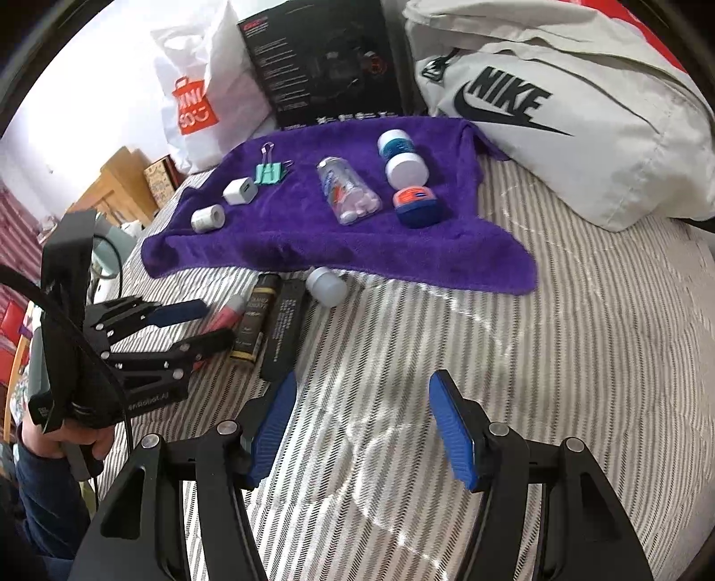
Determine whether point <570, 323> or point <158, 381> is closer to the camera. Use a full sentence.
The nearer to the camera, of point <570, 323> and point <158, 381>, is point <158, 381>.
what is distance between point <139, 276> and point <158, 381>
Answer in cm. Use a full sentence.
The distance separating point <139, 276> and point <158, 381> is roughly 27.8 cm.
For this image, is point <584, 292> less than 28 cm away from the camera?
yep
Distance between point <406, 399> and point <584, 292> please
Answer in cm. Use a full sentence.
As the crow flies, point <406, 399> to point <584, 292> is 15.2 cm.
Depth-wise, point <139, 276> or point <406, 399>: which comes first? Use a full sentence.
Comparing point <139, 276> and point <406, 399>, the smaller distance from the camera belongs to point <406, 399>.
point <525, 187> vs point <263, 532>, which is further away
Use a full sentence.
Of the two, point <525, 187> and point <263, 532>, the farther is point <525, 187>.
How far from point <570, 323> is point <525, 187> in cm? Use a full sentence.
A string stretched from point <525, 187> to point <570, 323> would measure 14.7 cm.
